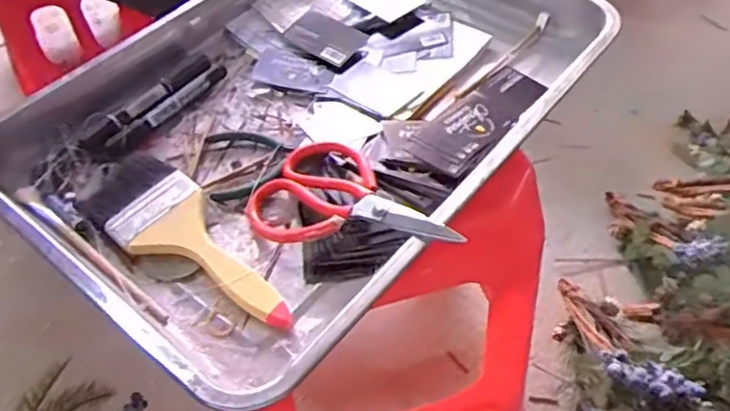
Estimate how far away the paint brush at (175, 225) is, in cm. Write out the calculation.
Edge pixels: (109, 172), (289, 329)
Real size parallel to the image plane ≈ 17.8 cm
Size in pixels = √((289 - 109)² + (329 - 172)²) = 239 px
Focal length ≈ 620 px
Depth = focal length × real size / size in pixels = 620 × 17.8 / 239 = 46.2 cm
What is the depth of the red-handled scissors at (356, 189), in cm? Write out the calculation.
Edge pixels: (255, 234), (461, 234)
Real size parallel to the image plane ≈ 15.2 cm
Size in pixels = 461 - 255 = 206 px
Depth = focal length × real size / size in pixels = 620 × 15.2 / 206 = 45.7 cm
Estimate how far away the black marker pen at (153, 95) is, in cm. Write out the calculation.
Edge pixels: (80, 145), (207, 56)
Real size parallel to the image plane ≈ 13.8 cm
Size in pixels = √((207 - 80)² + (145 - 56)²) = 155 px
Depth = focal length × real size / size in pixels = 620 × 13.8 / 155 = 55.2 cm
